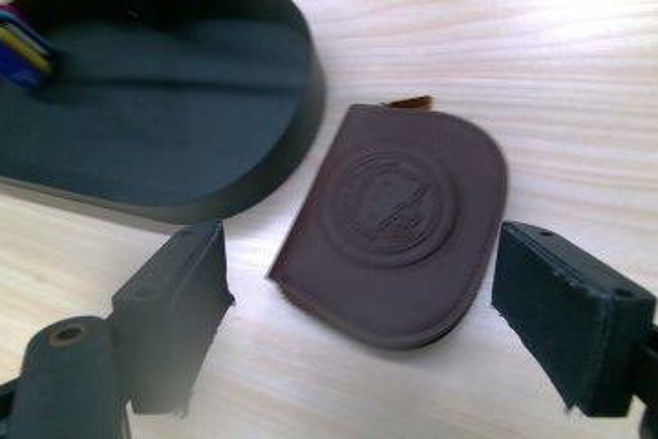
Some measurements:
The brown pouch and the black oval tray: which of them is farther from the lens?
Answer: black oval tray
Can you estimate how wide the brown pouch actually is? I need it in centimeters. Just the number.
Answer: 8.0
